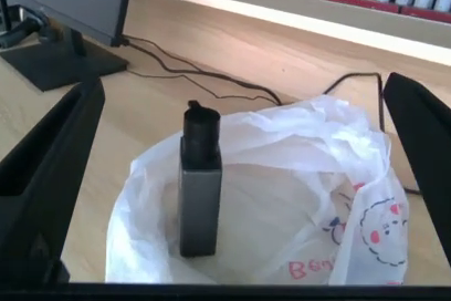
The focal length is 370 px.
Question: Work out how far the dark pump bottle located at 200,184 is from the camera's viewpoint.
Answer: The camera is 11.6 inches from the dark pump bottle located at 200,184.

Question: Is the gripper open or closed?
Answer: The gripper is open.

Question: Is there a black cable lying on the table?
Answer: Yes, a black cable runs across the table.

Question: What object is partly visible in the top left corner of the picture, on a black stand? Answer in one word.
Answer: Monitor

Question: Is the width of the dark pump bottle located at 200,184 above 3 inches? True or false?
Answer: False.

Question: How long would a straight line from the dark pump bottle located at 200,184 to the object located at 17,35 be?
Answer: Best guess: 26.7 inches.

